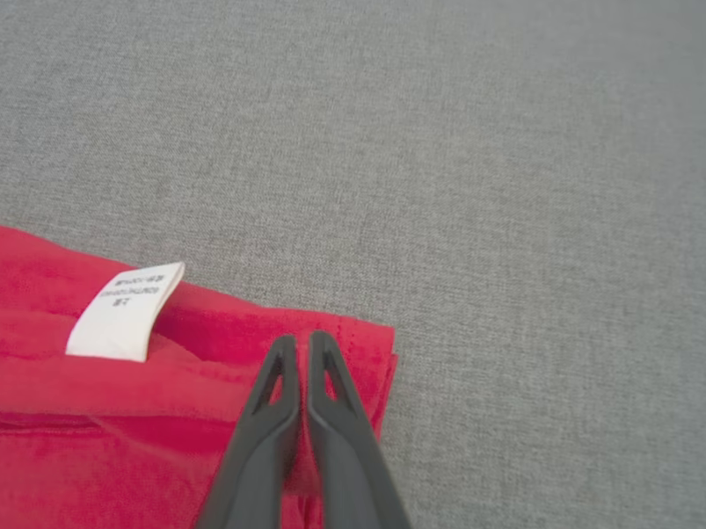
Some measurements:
Input: How far from the camera would you say the small white label at (x=126, y=313) is?
a: 16.8 inches b: 6.8 inches c: 10.7 inches d: 4.3 inches
Output: d
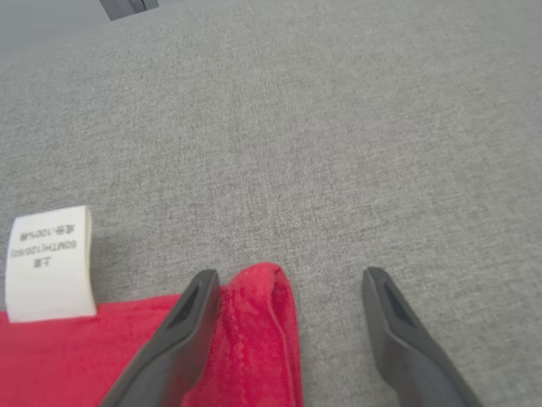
Input: How far from the camera would you say point (x=97, y=213) is?
a: 11.8 inches b: 5.2 inches c: 7.8 inches
Output: b
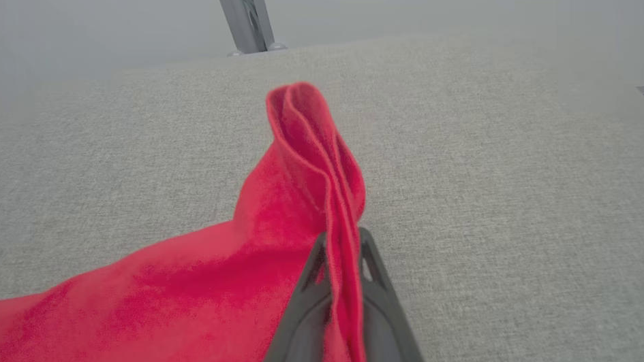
Input: How far from the camera would you say point (x=519, y=45) is?
a: 11.2 inches b: 5.5 inches
Output: a
